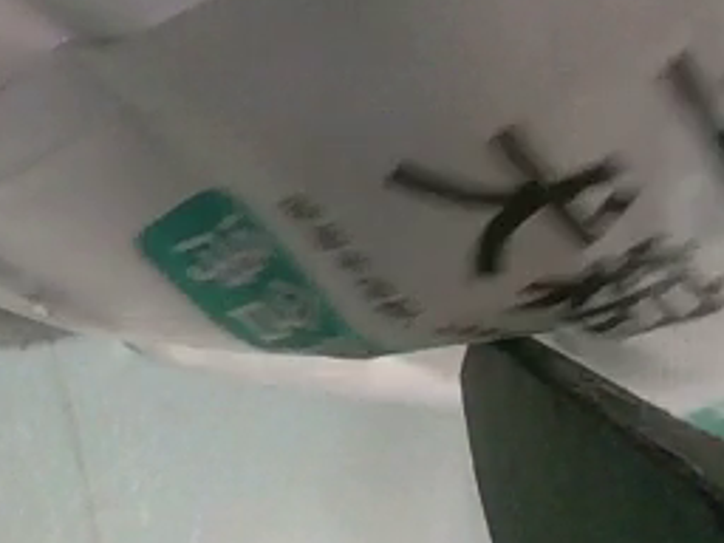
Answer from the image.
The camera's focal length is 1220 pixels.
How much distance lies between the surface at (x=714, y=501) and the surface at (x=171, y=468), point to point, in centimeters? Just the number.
15.4
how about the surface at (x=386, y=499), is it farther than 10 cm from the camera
yes
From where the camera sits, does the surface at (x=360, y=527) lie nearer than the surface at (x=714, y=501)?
no
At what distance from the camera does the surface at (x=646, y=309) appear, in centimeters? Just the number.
12.7
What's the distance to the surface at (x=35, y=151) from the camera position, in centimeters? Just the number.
9.9
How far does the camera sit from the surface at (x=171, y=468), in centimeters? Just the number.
23.7
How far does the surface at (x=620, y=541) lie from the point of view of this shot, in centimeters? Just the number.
11.2
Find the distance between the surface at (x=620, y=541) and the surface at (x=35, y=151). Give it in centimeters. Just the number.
6.0
